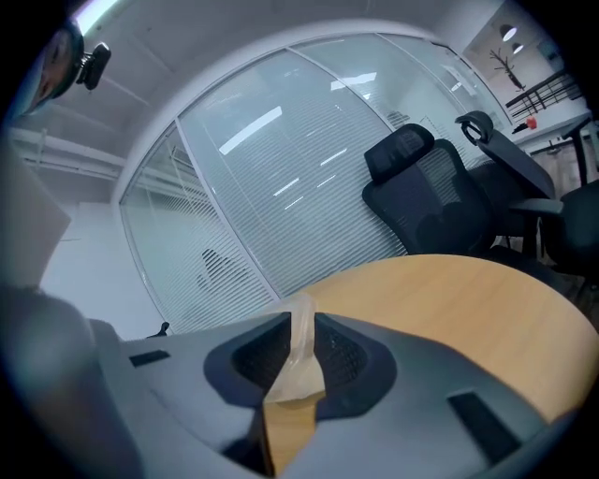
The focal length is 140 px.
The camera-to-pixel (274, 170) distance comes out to 71 centimetres.
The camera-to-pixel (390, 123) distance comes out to 62 centimetres.
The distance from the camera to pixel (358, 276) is 48 centimetres.
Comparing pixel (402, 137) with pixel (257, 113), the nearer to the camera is pixel (402, 137).
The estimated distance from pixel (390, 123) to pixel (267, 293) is 126 centimetres.
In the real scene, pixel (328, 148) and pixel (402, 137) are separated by 38 centimetres, point to point.
